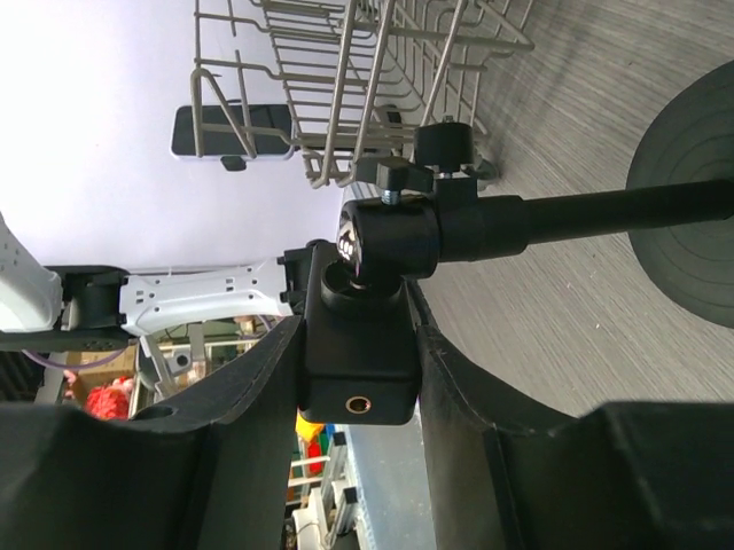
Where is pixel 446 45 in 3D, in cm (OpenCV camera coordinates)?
(4.4, -13.0, 25.3)

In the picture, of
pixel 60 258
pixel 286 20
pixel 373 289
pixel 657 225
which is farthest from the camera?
pixel 60 258

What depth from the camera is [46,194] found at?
2.354 feet

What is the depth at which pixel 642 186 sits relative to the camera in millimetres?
226

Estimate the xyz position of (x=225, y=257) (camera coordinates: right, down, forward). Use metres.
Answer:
(-0.287, -0.035, 0.899)

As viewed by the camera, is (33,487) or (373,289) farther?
(373,289)

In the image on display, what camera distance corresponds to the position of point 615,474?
3.4cm

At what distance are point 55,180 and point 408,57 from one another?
1.912ft

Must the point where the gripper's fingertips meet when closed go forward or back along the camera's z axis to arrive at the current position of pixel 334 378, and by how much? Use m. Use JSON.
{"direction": "back", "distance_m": 0.022}

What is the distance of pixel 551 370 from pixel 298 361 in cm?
25.2

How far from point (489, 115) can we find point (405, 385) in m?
0.319

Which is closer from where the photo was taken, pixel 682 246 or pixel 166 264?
pixel 682 246

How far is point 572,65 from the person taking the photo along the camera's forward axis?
0.942 feet

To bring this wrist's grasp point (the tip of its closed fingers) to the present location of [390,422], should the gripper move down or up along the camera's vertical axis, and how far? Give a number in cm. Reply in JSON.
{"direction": "down", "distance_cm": 2.7}

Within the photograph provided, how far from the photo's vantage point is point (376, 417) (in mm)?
136

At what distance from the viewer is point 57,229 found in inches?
30.12

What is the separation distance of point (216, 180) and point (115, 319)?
1.119 feet

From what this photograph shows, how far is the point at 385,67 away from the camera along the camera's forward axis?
2.039ft

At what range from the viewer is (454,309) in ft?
1.505

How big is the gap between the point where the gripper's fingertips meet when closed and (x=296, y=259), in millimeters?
398

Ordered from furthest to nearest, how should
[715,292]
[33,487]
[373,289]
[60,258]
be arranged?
[60,258] → [715,292] → [373,289] → [33,487]

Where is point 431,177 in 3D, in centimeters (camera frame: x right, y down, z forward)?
(1.9, -3.0, 13.9)

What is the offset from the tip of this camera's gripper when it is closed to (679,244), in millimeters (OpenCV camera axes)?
(148, -32, 58)

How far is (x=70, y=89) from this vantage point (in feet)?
2.057

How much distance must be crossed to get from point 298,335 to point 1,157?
0.776m

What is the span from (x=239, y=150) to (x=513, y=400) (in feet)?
1.709

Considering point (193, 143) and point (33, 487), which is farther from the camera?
point (193, 143)
